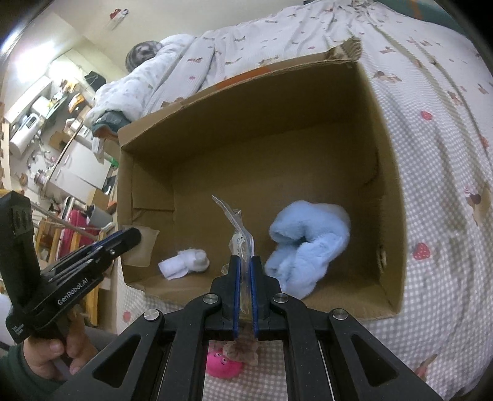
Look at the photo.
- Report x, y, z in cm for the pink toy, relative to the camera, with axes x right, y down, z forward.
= (-2.5, 16.4, 15.5)
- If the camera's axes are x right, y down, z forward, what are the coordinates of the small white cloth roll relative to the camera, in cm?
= (-8.1, 6.9, 24.0)
